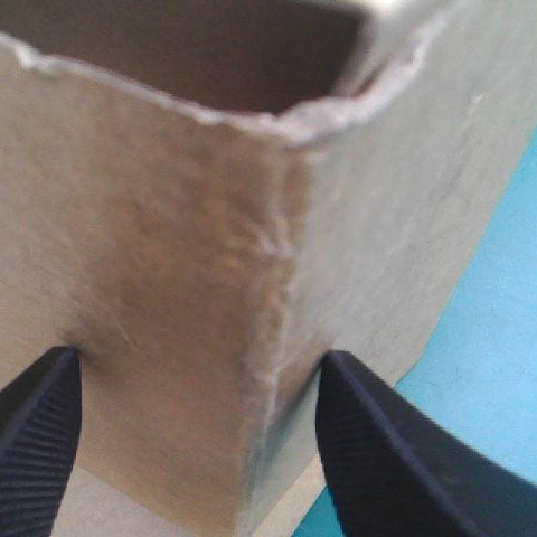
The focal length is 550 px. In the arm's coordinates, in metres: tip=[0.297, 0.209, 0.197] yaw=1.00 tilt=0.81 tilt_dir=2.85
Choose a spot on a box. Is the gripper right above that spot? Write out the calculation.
Box: at (115, 279)
Where the gripper would land: (199, 387)
Gap right in the picture ≈ -0.005 m
Gap up in the picture ≈ 0.012 m
Picture right, in the arm's axes = (cos(yaw), sin(yaw)) = (cos(1.00), sin(1.00)) = (0.540, 0.841)
Picture up, in the arm's axes = (-sin(yaw), cos(yaw)) = (-0.841, 0.540)
Move = gap right * picture right + gap up * picture up = -0.005 * (0.540, 0.841) + 0.012 * (-0.841, 0.540) = (-0.013, 0.002) m
Target = tip + move = (0.297, 0.209) + (-0.013, 0.002) = (0.284, 0.211) m
Length of the move = sqrt((-0.013)^2 + 0.002^2) = 0.013 m
Lined up (within 0.02 m)? 0.013 < 0.02, so yes
